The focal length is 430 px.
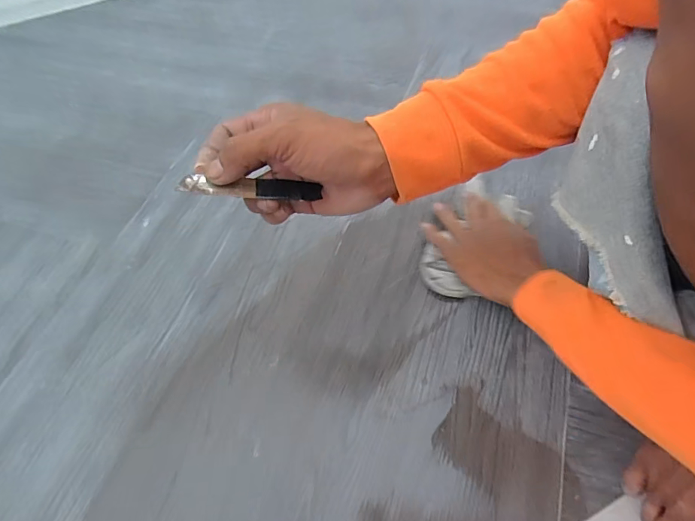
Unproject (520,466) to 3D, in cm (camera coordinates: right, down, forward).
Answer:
(17.6, 20.9, 43.3)

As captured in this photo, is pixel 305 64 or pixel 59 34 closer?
pixel 305 64

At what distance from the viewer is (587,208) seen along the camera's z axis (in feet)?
1.16

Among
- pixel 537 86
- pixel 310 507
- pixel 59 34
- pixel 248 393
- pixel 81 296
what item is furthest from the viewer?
pixel 59 34

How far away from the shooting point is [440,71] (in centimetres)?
84.6

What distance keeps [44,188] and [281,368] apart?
51.6 centimetres

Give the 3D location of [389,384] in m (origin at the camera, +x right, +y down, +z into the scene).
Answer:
(0.048, 0.141, 0.488)

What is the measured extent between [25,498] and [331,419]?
1.053ft

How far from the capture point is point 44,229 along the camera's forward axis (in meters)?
0.66

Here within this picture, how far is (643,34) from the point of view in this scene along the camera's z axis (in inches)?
11.69

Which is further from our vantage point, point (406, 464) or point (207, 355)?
point (207, 355)

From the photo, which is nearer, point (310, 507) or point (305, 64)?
point (310, 507)

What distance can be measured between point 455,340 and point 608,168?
26.0 centimetres

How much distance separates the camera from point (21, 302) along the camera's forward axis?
58.4cm

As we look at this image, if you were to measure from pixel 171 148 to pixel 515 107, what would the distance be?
599 mm

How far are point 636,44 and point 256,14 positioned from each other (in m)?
0.90

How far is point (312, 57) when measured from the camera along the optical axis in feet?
2.85

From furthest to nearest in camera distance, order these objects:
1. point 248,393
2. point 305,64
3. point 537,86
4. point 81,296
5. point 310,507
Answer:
point 305,64, point 81,296, point 248,393, point 310,507, point 537,86

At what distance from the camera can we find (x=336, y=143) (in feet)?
1.01

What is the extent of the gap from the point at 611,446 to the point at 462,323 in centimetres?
19.4

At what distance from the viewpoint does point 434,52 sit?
85.8cm

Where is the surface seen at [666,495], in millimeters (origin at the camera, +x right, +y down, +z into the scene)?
(289, 213, 383)

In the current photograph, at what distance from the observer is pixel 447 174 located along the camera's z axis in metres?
0.34
